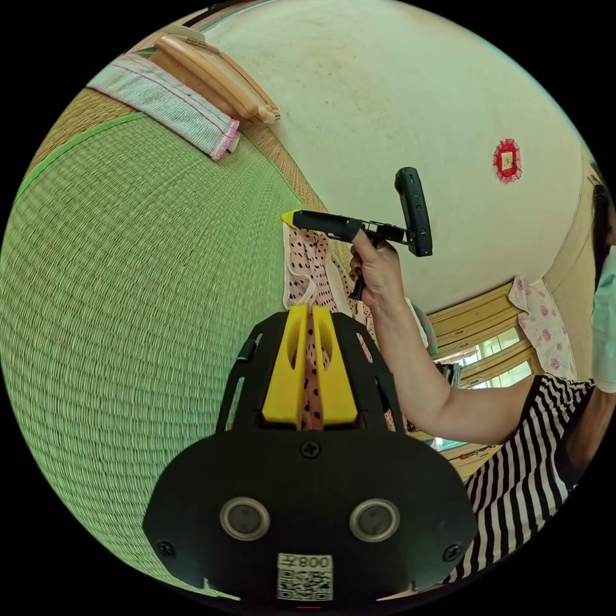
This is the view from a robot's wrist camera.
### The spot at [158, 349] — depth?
0.114 m from the camera.

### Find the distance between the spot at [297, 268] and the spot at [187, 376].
My estimate is 0.305 m.

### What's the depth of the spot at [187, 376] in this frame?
Approximately 0.130 m.

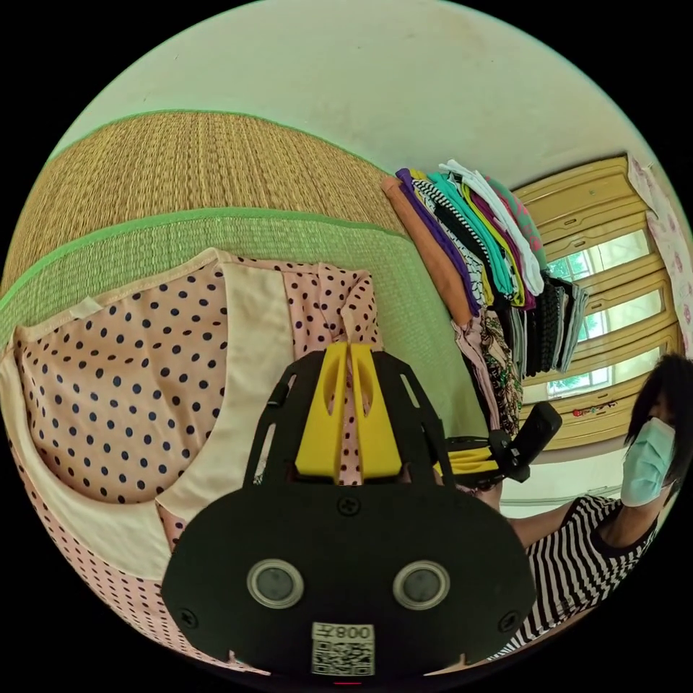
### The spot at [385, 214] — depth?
0.562 m from the camera.

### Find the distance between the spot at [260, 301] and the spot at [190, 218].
My estimate is 0.175 m.

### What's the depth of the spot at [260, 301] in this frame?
Approximately 0.229 m.

